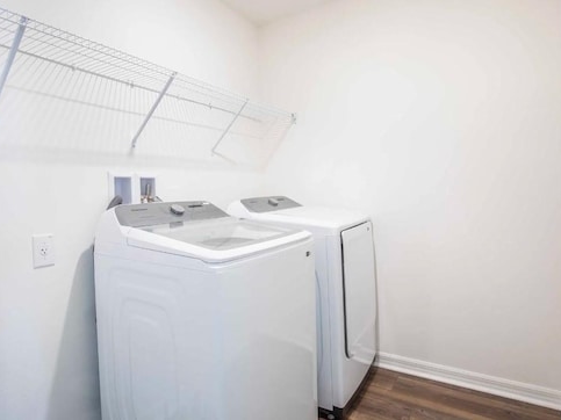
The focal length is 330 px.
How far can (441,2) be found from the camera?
2212mm

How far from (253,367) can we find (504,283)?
1745mm

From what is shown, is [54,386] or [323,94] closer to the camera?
[54,386]

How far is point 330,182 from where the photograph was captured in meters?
2.61

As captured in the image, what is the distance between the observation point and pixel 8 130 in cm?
119

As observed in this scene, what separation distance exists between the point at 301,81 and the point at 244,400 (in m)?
2.35

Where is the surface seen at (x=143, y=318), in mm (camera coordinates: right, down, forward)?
(-507, 401, 1184)

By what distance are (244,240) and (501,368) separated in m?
1.87

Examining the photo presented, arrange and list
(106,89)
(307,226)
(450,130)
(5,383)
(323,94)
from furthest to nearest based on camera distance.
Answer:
(323,94) → (450,130) → (307,226) → (106,89) → (5,383)

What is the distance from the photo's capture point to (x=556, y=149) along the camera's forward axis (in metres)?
1.98

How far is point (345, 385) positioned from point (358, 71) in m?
2.08

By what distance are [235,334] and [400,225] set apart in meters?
1.67

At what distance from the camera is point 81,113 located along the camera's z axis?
1.45 m

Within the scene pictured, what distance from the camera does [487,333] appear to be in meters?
2.18

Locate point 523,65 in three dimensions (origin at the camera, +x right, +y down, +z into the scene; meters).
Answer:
(1.37, -0.82, 2.04)

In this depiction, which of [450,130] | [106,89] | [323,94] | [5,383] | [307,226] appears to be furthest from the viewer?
[323,94]

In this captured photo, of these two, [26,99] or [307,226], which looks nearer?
[26,99]

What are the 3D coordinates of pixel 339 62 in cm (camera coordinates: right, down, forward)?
(43, -111, 255)

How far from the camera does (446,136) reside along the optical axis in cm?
223

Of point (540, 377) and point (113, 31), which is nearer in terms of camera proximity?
point (113, 31)

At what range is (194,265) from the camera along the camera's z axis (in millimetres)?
1059

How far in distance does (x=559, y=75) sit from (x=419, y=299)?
1.51m

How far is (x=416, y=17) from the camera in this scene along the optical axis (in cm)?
229
